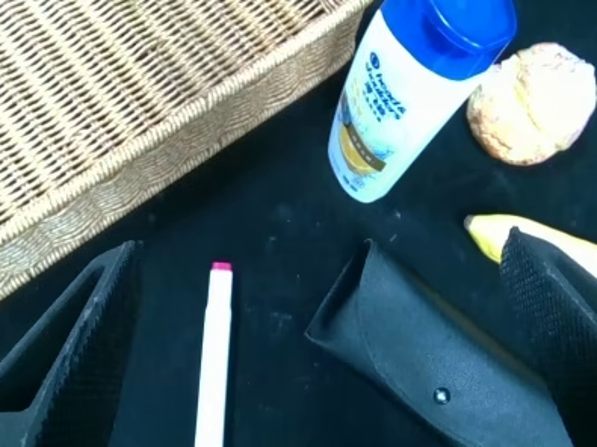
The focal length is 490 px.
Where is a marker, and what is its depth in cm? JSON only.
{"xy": [212, 387], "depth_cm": 28.9}
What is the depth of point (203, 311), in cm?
30.6
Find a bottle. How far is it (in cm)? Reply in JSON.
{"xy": [434, 40], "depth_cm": 18.0}
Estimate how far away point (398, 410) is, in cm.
30.4
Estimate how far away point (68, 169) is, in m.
0.31
